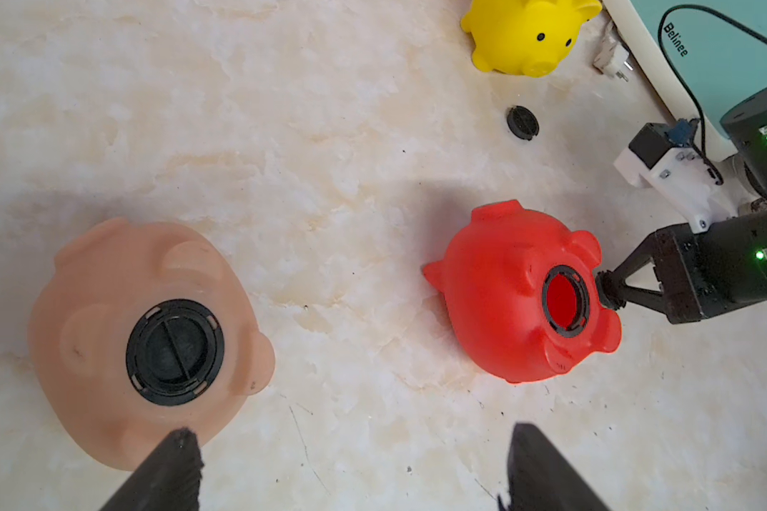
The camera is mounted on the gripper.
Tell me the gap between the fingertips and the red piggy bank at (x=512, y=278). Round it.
The gap is 9 in.

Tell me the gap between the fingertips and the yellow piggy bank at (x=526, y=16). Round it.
The gap is 18 in.

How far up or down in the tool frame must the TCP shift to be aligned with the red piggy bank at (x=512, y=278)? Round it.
You'd move 4 in down.

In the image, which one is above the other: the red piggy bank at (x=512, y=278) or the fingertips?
In the image, the red piggy bank at (x=512, y=278) is above the fingertips.

